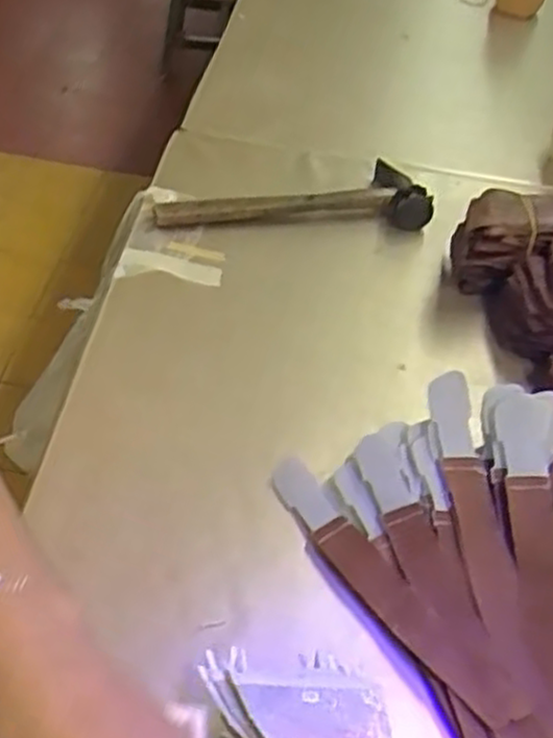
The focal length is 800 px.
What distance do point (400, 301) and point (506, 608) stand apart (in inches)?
11.02

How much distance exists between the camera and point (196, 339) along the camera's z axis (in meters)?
0.61

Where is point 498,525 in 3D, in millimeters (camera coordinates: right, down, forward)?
(128, 91, 469)

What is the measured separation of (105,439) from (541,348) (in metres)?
0.33

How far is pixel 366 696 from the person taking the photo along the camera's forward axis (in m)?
0.37

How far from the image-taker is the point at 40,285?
1.67m

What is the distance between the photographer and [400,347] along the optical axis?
24.12 inches

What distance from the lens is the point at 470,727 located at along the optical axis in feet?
1.32

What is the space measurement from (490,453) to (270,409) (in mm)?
155

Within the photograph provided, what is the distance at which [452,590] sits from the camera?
1.458ft

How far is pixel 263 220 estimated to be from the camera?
71.8 cm

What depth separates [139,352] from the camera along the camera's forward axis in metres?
0.59

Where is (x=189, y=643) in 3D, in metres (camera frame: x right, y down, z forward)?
(-0.047, 0.148, 0.421)

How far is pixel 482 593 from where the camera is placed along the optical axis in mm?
442

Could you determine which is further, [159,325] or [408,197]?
[408,197]

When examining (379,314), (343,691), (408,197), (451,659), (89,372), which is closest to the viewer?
(343,691)

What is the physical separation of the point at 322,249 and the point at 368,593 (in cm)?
33.0

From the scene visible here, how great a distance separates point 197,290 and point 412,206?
8.39 inches

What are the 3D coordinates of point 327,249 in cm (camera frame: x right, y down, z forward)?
(4.2, -10.2, 69.0)

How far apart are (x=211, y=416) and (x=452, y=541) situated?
186mm

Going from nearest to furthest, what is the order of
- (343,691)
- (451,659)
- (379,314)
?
1. (343,691)
2. (451,659)
3. (379,314)

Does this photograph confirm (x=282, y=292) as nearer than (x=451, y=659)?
No
